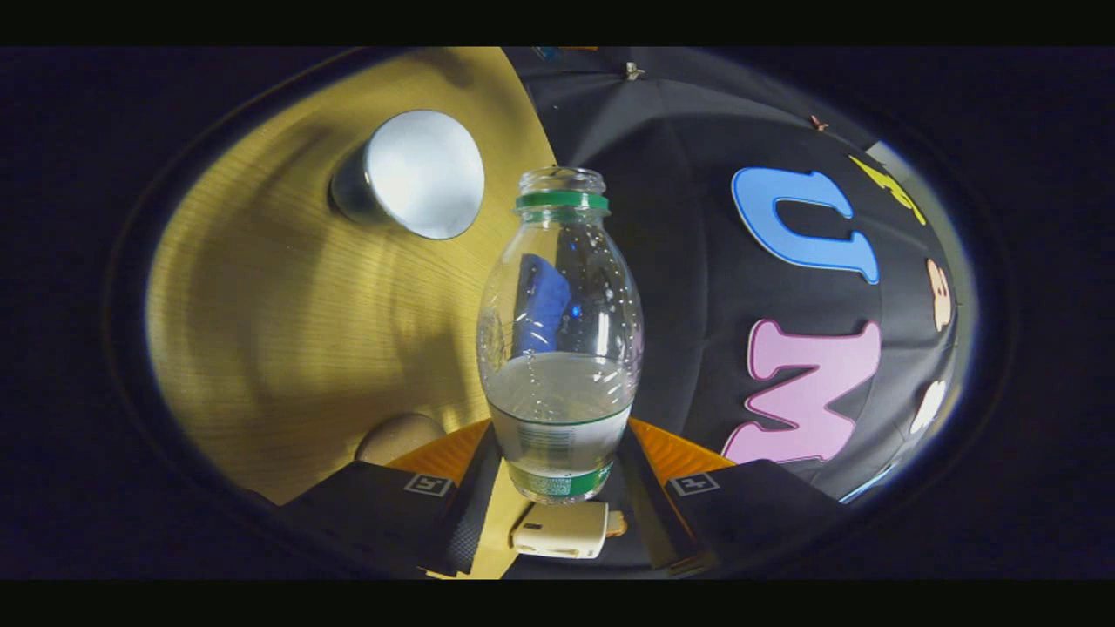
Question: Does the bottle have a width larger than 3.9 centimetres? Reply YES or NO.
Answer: YES

